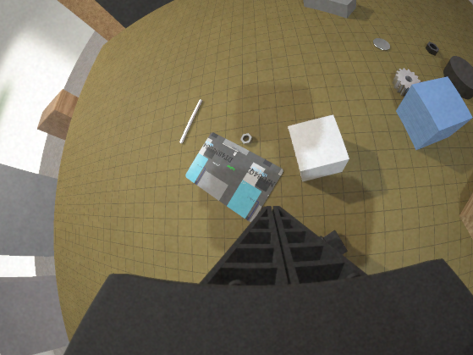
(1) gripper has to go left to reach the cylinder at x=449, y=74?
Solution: No.
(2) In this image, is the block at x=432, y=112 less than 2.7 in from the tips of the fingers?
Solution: No.
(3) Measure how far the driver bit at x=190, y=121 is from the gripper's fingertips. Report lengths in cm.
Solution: 14.5 cm from the fingertips.
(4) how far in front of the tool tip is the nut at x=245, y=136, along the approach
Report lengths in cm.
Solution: The nut at x=245, y=136 is 8.2 cm ahead.
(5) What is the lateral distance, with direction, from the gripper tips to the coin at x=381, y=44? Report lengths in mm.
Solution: I'd say 140 mm right.
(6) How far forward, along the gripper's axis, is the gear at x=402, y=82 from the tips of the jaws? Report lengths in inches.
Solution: 2.3 in or so.
